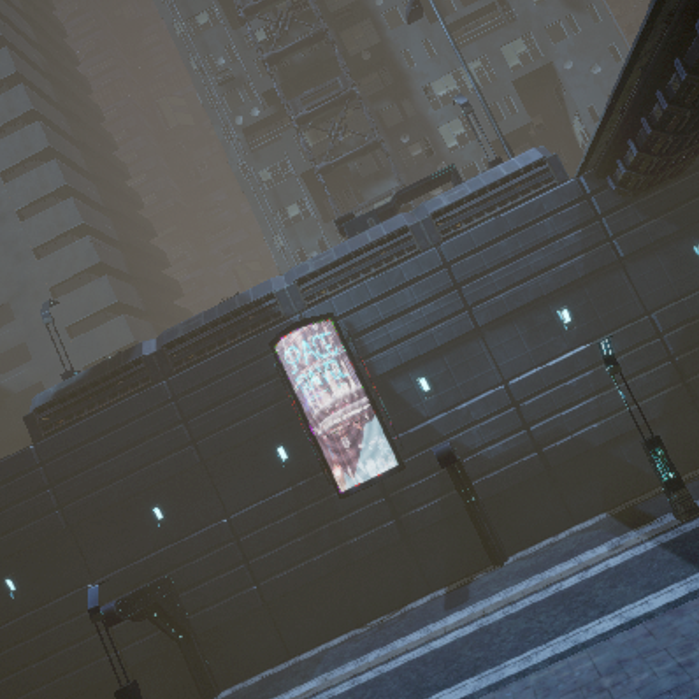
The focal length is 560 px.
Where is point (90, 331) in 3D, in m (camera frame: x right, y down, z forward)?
(-16.89, -1.00, 40.50)

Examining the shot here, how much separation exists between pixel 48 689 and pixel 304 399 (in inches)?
593

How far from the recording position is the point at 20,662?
23.1 m

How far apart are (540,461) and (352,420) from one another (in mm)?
7417

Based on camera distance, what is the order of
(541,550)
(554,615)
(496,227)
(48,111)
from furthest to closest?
(48,111), (496,227), (541,550), (554,615)

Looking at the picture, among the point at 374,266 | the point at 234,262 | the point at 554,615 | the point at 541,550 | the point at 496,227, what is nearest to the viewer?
the point at 554,615

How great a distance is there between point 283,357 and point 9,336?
90.9ft

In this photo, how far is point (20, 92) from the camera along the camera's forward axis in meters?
44.0

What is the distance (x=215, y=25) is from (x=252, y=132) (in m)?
7.70

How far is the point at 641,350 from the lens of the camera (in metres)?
19.9

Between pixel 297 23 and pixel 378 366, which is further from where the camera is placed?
pixel 297 23

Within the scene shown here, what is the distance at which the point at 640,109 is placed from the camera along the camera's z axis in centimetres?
1642

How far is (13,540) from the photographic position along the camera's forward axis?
78.2 ft

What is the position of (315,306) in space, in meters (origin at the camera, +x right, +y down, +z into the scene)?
(-1.18, -1.61, 22.72)

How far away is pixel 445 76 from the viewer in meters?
38.2

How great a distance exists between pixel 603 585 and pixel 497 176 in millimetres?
15910

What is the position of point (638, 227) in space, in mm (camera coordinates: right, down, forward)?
(11101, -4644, 20602)

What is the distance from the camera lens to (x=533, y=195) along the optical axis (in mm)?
22082

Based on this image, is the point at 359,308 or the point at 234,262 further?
the point at 234,262

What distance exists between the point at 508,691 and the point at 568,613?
2.99 metres

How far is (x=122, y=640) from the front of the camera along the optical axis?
73.4 feet

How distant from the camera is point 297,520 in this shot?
70.9 ft

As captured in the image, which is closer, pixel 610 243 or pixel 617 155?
pixel 617 155
